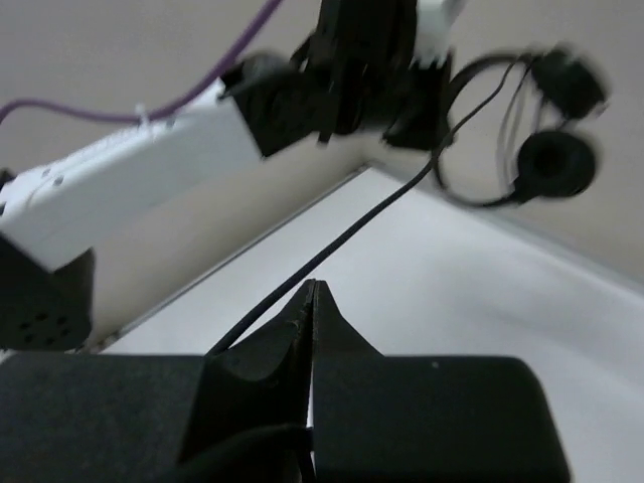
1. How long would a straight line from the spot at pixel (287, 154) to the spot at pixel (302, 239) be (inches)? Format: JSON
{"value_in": 7.2}
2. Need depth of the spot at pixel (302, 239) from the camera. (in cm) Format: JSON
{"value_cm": 77.5}
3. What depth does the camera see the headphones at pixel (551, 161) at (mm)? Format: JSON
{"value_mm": 362}
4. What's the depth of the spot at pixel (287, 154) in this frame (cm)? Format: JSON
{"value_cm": 81.4}
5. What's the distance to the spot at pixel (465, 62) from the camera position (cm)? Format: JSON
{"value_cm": 57.7}
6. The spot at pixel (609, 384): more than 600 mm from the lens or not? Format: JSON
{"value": false}
